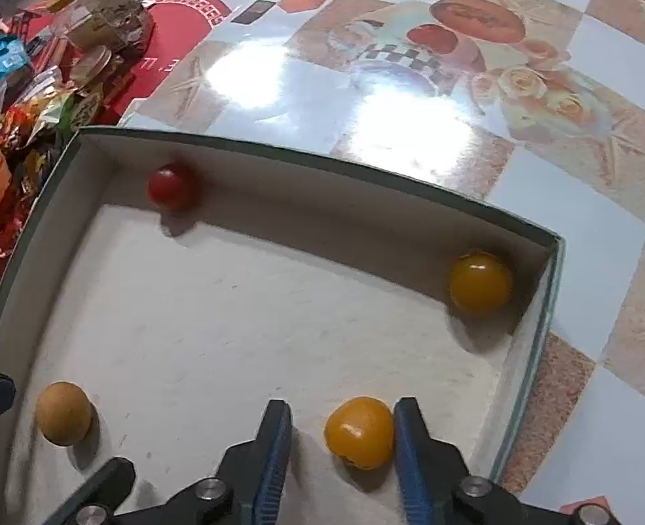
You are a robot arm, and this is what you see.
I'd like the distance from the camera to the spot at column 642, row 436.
9.9 centimeters from the camera.
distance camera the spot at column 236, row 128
I'd say 18.3 centimeters.
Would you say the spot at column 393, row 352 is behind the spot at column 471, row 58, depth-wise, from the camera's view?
No
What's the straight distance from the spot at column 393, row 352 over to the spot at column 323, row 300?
About 3.1 centimeters, straight-line.
